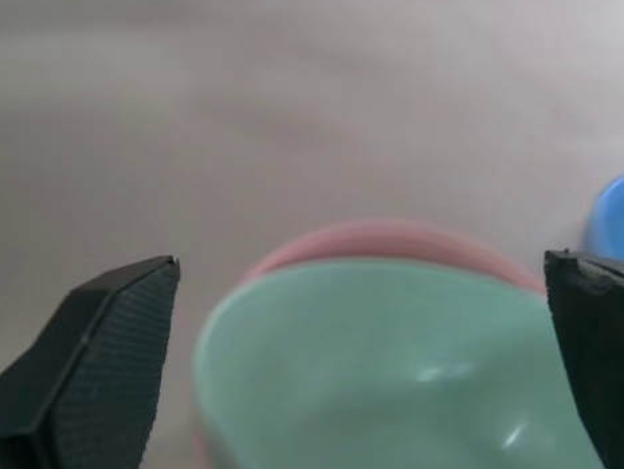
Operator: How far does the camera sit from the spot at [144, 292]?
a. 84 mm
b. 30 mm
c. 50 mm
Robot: a
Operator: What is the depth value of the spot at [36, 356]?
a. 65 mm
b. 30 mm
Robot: a
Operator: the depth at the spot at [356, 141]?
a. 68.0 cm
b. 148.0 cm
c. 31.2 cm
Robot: c
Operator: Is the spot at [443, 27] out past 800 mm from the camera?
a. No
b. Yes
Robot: a
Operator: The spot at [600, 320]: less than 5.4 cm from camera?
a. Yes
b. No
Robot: b
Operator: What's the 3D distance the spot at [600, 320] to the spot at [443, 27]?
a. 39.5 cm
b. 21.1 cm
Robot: a
